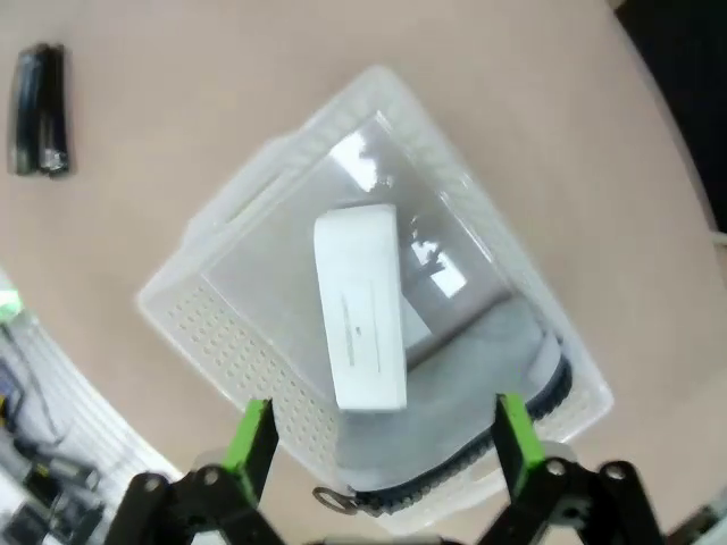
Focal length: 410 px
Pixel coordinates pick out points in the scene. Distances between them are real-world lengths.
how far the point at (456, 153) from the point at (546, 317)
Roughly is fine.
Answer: 5 inches.
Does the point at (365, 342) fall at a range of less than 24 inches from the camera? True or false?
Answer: True.
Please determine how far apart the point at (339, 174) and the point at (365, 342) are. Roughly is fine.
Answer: 5 inches.
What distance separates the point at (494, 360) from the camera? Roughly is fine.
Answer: 10 inches.
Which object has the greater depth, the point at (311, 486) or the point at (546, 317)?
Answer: The point at (311, 486).
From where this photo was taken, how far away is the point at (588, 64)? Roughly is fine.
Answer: 10 inches.
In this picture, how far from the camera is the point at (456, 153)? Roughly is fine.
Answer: 11 inches.
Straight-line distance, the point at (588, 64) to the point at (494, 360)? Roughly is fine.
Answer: 9 inches.
